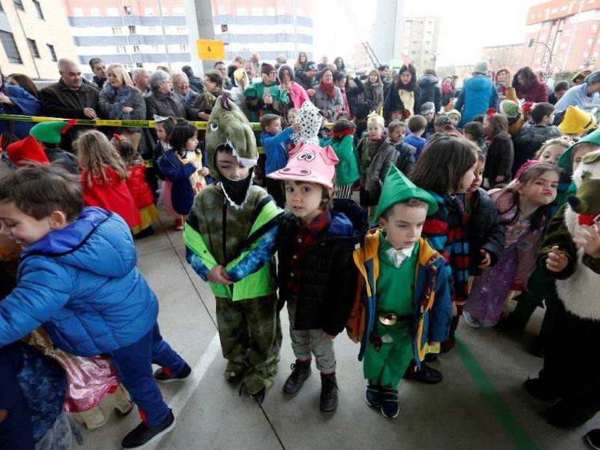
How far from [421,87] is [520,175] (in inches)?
213

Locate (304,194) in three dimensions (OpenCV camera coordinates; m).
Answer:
(0.02, -0.16, 1.56)

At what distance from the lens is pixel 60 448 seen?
1.54m

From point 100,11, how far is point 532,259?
52329 mm

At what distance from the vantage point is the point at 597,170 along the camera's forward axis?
4.20 feet

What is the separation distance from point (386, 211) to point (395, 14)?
1195 cm

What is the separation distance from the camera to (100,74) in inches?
220

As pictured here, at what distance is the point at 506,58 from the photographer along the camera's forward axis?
48999mm

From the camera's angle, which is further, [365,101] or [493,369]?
[365,101]

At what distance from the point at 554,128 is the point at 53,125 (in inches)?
223

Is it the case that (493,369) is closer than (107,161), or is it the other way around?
(493,369)

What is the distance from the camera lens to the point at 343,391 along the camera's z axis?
2.20m

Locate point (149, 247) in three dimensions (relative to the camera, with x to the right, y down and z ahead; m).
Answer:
(-2.05, 0.31, 4.19)

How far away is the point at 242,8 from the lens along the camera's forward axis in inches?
1725

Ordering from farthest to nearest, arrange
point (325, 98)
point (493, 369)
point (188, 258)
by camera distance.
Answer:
point (325, 98)
point (493, 369)
point (188, 258)

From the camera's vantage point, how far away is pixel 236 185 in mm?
1736

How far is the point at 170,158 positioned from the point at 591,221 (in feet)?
12.8

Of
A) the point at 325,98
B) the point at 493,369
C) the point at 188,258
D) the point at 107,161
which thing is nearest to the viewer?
the point at 188,258

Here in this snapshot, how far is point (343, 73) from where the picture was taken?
24.9ft

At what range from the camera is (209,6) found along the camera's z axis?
7718 mm

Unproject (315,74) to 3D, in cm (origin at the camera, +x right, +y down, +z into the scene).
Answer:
(38, -377, 765)

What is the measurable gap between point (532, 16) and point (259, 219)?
66.5m

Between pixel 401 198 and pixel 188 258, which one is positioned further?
pixel 188 258
